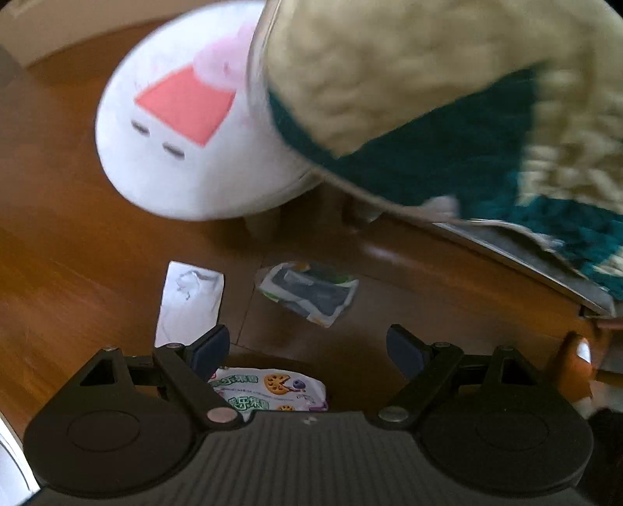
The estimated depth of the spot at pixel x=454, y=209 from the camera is eighteen centimetres.
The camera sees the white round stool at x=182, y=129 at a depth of twenty-one centimetres.
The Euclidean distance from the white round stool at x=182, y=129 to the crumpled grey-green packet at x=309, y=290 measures twenty-two centimetres.
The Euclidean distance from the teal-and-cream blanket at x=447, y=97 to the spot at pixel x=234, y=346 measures thirty-six centimetres.
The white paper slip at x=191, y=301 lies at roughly thirty-seven centimetres from the camera.
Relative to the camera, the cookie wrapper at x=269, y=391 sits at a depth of thirty-four centimetres.
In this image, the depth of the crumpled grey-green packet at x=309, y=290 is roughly thirty-four centimetres.
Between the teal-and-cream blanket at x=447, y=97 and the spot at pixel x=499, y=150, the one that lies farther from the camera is the spot at pixel x=499, y=150.
